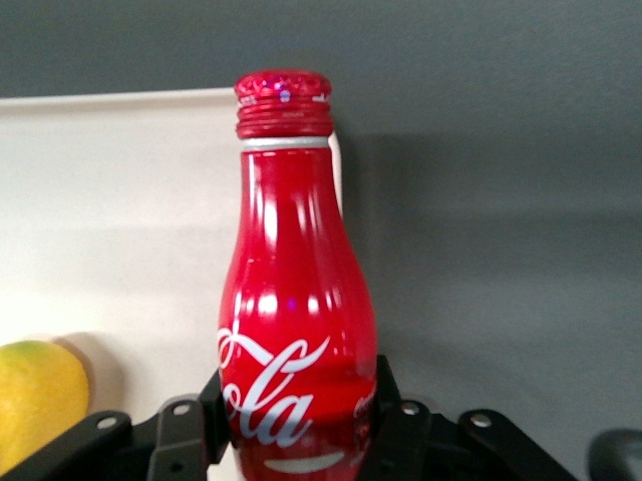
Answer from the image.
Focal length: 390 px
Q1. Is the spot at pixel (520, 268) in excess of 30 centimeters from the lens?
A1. no

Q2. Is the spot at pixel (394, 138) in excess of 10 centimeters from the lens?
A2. yes

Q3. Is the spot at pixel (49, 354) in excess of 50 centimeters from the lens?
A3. no

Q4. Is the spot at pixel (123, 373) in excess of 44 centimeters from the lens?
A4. no

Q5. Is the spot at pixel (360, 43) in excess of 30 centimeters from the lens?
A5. no

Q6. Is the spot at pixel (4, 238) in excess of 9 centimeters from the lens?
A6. yes

